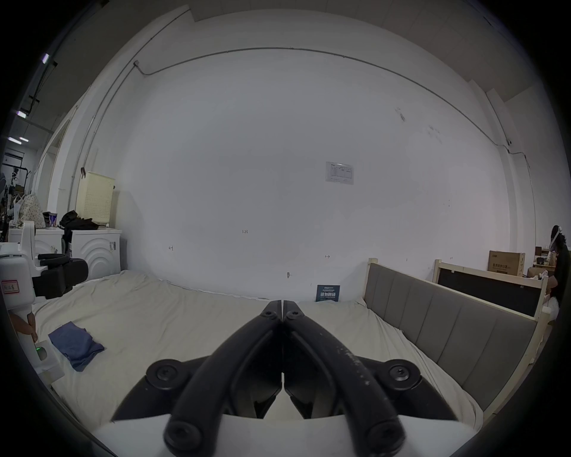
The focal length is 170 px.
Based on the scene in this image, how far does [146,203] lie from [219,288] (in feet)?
3.366

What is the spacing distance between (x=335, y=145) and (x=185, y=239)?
4.639 feet

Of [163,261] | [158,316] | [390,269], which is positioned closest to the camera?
[158,316]

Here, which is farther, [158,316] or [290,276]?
[290,276]

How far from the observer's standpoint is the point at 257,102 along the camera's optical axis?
1.202 meters

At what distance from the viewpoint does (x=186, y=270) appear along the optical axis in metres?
1.185

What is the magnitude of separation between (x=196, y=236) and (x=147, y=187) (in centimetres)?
73.5

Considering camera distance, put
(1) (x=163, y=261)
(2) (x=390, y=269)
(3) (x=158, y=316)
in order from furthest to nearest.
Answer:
(1) (x=163, y=261) > (2) (x=390, y=269) > (3) (x=158, y=316)

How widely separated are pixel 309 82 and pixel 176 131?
1.338m

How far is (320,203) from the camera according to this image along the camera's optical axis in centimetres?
120.7

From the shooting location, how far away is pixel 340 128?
47.91 inches

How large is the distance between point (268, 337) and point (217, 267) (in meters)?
1.249

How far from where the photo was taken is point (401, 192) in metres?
1.220

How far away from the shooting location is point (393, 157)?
1.225 metres

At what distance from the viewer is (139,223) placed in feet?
3.898

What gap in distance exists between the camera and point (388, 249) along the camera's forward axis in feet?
3.958

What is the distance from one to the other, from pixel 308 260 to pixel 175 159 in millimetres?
1405

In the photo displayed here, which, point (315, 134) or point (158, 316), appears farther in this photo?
point (315, 134)

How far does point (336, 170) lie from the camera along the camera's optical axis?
1213 millimetres

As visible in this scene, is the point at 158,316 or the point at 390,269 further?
the point at 390,269

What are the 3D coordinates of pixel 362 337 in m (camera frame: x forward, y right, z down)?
(0.626, 0.359, 0.504)

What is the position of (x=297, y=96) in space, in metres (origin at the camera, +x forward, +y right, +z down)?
(1.208, 0.104, -1.179)

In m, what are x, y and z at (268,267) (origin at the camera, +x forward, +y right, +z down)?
(1.193, -0.120, 0.281)
